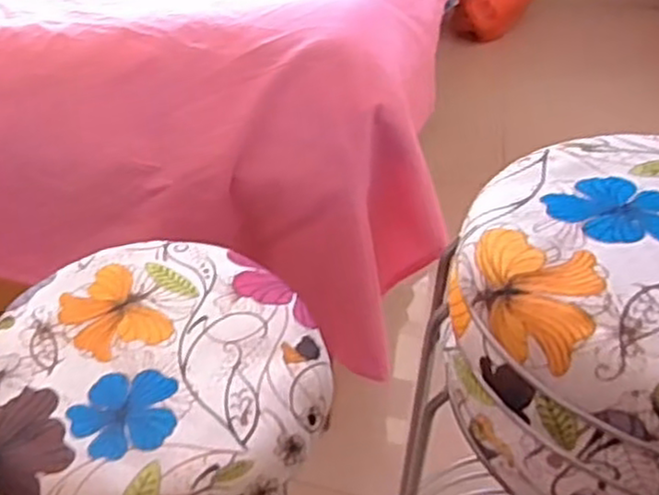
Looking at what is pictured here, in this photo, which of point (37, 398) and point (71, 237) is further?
point (71, 237)

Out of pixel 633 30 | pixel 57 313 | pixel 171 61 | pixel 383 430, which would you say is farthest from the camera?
pixel 633 30

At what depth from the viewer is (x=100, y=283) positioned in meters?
0.587

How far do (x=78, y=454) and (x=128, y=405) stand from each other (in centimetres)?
4.9

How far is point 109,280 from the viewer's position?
0.590 m

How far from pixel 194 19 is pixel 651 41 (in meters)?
1.465

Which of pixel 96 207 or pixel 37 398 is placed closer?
pixel 37 398

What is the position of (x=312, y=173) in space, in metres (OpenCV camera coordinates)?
(-0.023, -0.079, 0.764)

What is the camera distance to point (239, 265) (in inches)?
24.50

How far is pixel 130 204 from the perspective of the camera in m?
0.806

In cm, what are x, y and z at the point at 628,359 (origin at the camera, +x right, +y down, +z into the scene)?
(14.8, 5.7, 41.3)

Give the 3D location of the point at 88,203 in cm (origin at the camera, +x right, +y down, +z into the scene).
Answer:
(-29.4, -5.3, 81.6)

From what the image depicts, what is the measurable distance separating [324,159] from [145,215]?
0.728 feet

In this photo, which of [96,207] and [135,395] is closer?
[135,395]

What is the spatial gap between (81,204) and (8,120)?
0.457ft

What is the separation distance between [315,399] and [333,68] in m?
0.375

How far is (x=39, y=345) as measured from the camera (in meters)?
0.529

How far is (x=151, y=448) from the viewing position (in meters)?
0.472

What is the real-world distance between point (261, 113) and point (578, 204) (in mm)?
357

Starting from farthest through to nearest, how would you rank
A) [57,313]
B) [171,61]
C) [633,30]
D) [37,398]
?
[633,30], [171,61], [57,313], [37,398]

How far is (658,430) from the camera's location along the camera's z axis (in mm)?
406

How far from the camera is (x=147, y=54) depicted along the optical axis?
2.549 ft

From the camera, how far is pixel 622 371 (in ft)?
1.347
